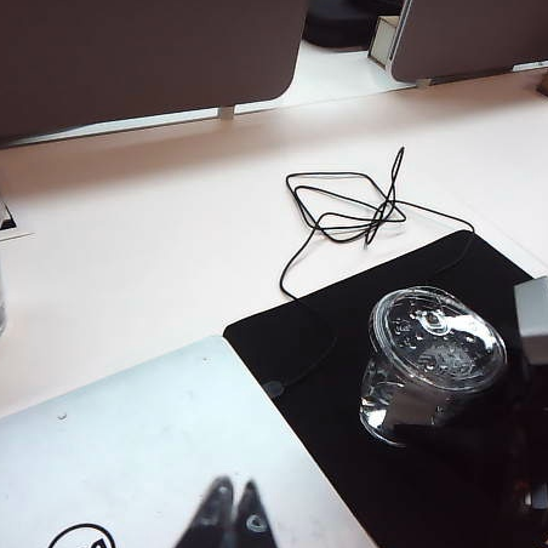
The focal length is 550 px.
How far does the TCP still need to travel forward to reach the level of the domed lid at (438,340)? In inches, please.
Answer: Around 10.0 in.
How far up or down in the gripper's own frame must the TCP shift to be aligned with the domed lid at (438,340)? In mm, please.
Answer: Down 145 mm.
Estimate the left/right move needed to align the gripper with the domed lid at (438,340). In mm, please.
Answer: Right 111 mm.
